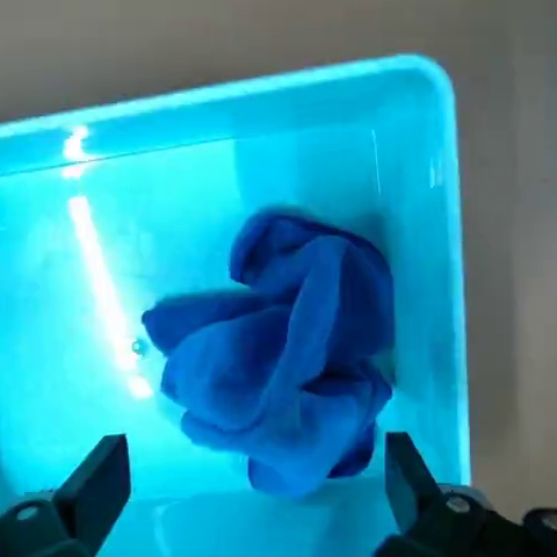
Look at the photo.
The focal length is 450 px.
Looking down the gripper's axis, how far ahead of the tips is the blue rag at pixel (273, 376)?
~2.3 inches
